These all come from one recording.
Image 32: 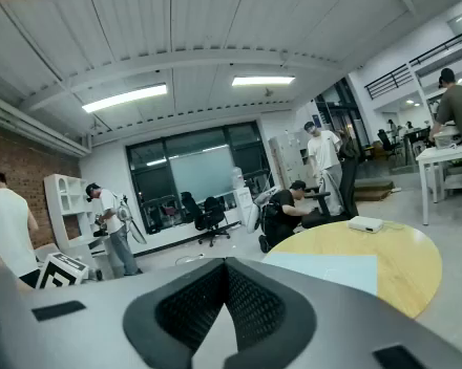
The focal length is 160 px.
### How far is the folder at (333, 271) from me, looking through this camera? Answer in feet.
1.1 feet

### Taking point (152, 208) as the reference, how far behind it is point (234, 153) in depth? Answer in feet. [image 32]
2.1 feet

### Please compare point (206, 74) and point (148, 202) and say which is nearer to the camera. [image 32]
Point (206, 74)

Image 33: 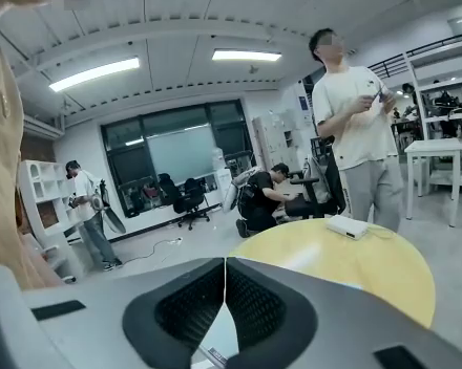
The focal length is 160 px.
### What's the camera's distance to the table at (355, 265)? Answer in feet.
1.1 feet

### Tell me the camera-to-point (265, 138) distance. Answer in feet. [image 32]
14.2 feet

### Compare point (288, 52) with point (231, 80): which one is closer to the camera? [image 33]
Point (288, 52)

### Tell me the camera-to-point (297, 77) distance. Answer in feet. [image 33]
11.5 feet

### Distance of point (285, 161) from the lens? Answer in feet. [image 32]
12.5 feet

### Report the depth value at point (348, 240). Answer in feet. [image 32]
1.8 feet

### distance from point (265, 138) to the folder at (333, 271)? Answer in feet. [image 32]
14.2 feet

